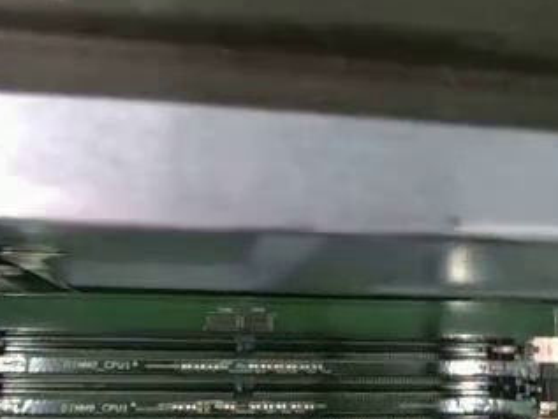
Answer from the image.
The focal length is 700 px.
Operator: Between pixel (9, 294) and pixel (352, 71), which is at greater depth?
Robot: pixel (9, 294)
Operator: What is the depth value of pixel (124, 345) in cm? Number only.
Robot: 17.8
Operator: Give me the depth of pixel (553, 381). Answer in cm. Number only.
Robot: 17.2
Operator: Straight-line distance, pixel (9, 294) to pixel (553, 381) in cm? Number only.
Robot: 13.8
